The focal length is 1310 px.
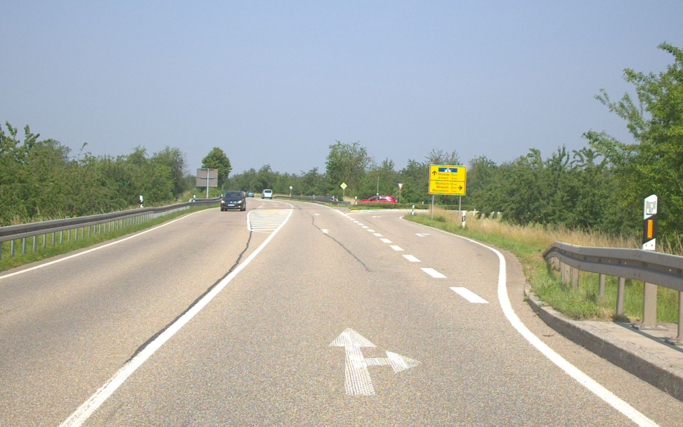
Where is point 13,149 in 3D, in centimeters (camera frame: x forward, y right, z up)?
(5820, -1461, 282)

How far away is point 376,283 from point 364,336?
7655mm

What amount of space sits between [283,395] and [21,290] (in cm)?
1027

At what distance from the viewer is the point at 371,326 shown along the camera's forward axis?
14421 millimetres

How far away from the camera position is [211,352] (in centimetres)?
1177

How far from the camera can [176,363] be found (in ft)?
35.8

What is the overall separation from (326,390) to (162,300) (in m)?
7.91

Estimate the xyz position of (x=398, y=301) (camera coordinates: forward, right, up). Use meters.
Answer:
(17.67, 0.77, -1.19)

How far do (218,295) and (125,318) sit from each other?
10.3 ft

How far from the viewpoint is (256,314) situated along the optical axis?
15.4 metres

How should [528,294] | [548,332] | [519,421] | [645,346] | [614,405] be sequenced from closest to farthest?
[519,421] < [614,405] < [645,346] < [548,332] < [528,294]

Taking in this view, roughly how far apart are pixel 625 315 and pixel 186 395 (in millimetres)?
6086

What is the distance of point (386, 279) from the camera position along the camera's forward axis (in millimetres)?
22296

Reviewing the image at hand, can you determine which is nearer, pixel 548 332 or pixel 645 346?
pixel 645 346

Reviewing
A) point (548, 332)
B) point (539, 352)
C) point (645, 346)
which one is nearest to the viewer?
point (645, 346)

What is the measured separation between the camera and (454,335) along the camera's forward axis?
539 inches

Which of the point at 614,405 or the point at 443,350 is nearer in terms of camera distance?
the point at 614,405

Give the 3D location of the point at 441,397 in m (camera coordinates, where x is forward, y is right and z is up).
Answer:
(9.54, 0.73, -1.33)

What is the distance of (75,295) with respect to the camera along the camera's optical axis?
1787cm

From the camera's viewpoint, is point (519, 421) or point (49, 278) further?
point (49, 278)

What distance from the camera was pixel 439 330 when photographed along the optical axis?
14.2 metres

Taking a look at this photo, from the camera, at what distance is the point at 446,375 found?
1070cm

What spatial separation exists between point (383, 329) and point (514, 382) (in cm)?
388
